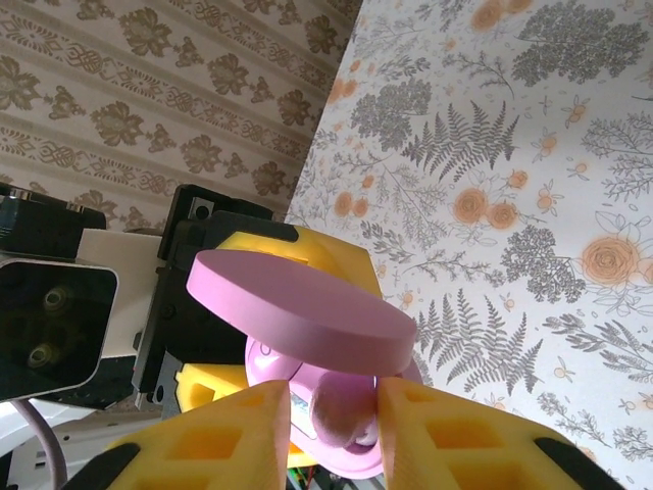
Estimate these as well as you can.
1. The surface at (165, 47) from the surface at (323, 17), distance? Use a full sentence.
A string stretched from the surface at (165, 47) to the surface at (323, 17) would measure 0.295 meters.
2. Depth estimate for the surface at (600, 425), please. Use a full sentence.
From where the picture was taken, the surface at (600, 425) is about 0.313 meters away.
3. Which is at less depth: the surface at (323, 17) or the surface at (165, 47)? Use a full sentence.
Between the surface at (323, 17) and the surface at (165, 47), the one more in the foreground is the surface at (165, 47).
